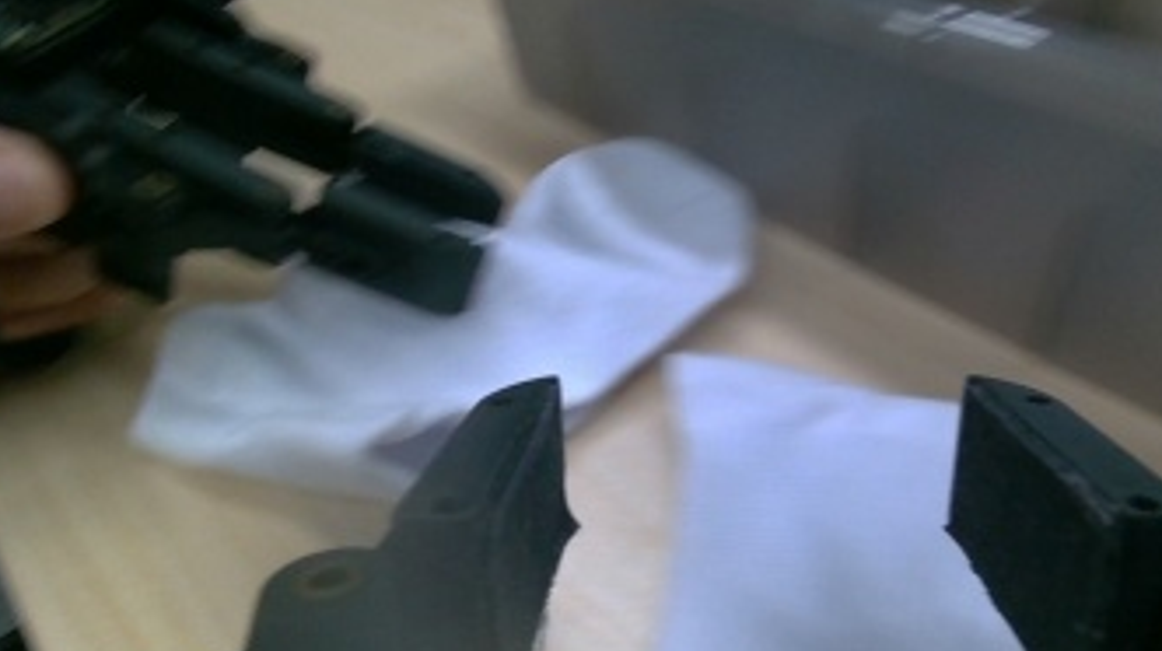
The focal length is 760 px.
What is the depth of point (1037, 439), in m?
0.085
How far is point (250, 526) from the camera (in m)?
0.177
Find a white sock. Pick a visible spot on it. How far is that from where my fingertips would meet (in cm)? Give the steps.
Where the fingertips would meet: at (755, 428), depth ≈ 11.2 cm
White sock: at (316, 383), depth ≈ 20.0 cm
Ahead = object depth − fingertip depth = 20.0 − 11.2 = 8.8 cm
Right of the fingertips ≈ -10.9 cm
Down from the fingertips ≈ -0.7 cm
Straight-line distance = √(ahead² + right² + down²) = √(8.8² + (-10.9)² + (-0.7)²) = 14.0 cm
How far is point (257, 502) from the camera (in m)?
0.181
